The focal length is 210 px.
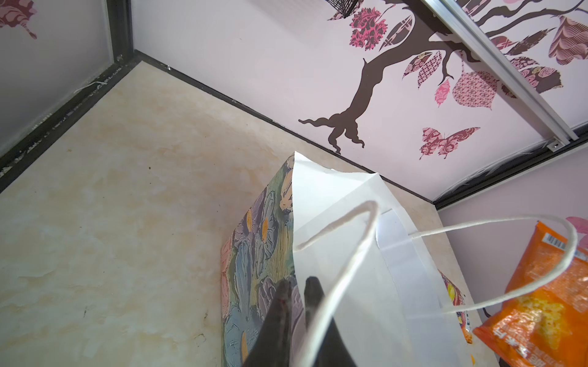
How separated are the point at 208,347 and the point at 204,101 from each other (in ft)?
1.541

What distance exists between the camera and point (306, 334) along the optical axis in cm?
7.0

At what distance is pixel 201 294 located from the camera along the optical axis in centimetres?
31.6

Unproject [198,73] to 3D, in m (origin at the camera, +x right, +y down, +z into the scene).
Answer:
(-0.257, -0.249, 0.536)

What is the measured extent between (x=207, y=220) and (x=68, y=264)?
0.175m

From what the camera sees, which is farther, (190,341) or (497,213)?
(497,213)

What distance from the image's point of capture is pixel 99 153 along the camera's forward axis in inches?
13.40

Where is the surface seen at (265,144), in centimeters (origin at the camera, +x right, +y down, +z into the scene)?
(-8.3, -7.6, 54.7)

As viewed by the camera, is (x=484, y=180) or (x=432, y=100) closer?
(x=432, y=100)

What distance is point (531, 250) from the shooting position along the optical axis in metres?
0.230

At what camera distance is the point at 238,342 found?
0.225 meters

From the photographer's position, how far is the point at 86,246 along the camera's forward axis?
278 millimetres

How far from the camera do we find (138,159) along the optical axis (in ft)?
1.202

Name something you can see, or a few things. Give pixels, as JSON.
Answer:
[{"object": "cord handle", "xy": [366, 235]}]

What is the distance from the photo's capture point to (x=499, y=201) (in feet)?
2.447

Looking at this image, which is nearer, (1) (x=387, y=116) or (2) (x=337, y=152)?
(1) (x=387, y=116)

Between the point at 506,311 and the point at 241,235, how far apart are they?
31.5 centimetres

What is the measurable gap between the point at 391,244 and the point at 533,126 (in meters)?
0.795
